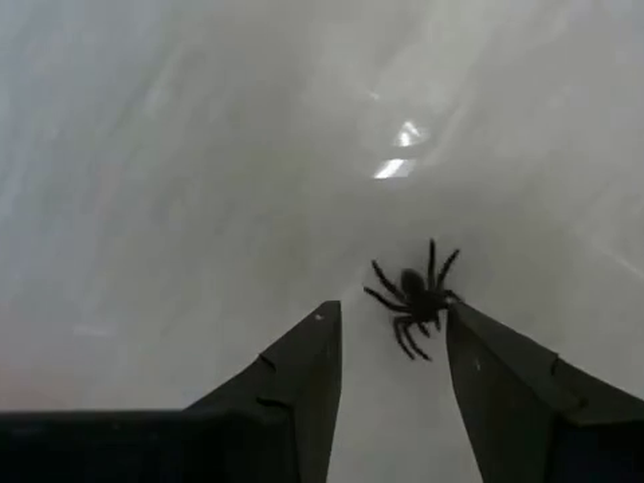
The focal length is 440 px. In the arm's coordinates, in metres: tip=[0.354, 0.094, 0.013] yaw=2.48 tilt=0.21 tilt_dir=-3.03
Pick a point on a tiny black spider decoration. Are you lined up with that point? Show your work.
Tiny black spider decoration: at (413, 298)
Going straight down, the gripper lands at: (382, 298)
Error right in the image ≈ 0.009 m
Error up in the image ≈ 0.000 m
Image right, in the arm's axes = (cos(yaw), sin(yaw)) = (cos(2.48), sin(2.48)) = (-0.789, 0.614)
Image up, in the arm's axes = (-sin(yaw), cos(yaw)) = (-0.614, -0.789)
Move = error right × image right + error up × image up = 0.009 × (-0.789, 0.614) + 0.000 × (-0.614, -0.789) = (-0.007, 0.006) m
New position = tip + move = (0.354, 0.094) + (-0.007, 0.006) = (0.347, 0.100) m
Length of the move = √((-0.007)² + 0.006²) = 0.009 m
Lined up (within 0.02 m)? 0.009 < 0.02, so yes
